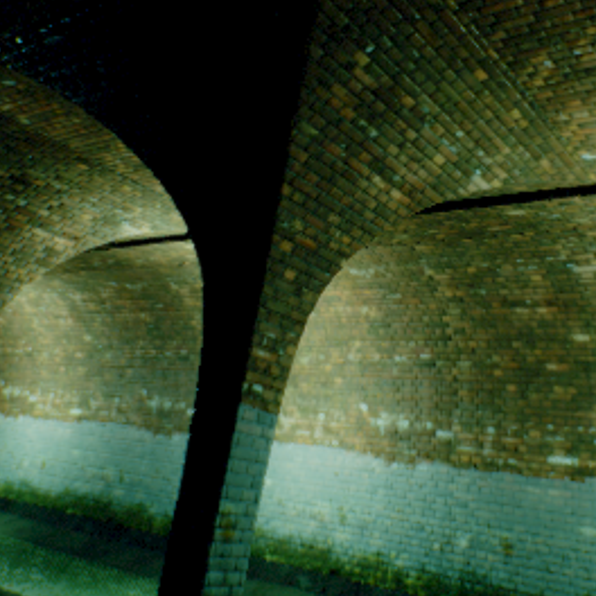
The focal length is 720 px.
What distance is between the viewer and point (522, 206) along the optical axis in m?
7.14

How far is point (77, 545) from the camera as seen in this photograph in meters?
13.4

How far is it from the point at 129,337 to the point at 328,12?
1066cm

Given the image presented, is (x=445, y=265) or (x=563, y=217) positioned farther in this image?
(x=445, y=265)

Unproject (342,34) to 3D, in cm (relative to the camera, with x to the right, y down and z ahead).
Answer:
(31, -177, 463)

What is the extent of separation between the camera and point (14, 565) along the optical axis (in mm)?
12435

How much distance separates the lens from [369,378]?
10.8 meters

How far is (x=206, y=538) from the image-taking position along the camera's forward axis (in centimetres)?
539

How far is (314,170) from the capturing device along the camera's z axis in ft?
17.9

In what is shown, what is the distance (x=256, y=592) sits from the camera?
421 inches

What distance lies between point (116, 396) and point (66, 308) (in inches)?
83.0

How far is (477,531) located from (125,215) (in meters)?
5.95

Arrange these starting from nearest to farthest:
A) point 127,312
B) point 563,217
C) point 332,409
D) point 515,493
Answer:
point 563,217
point 515,493
point 332,409
point 127,312

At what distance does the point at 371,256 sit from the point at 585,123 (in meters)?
4.37

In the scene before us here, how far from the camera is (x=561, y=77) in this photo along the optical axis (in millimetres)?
5022

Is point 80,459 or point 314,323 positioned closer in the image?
point 314,323

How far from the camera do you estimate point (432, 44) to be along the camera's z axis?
4.80m

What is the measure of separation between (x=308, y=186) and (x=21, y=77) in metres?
2.95

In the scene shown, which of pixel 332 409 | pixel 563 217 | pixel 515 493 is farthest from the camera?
pixel 332 409

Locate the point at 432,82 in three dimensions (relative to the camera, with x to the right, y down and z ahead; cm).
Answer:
(102, -163, 515)

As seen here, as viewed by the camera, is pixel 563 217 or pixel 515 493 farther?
pixel 515 493

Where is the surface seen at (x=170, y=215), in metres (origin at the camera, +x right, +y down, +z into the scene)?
(-1.60, -1.13, 9.49)

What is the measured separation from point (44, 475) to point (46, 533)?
1601 millimetres
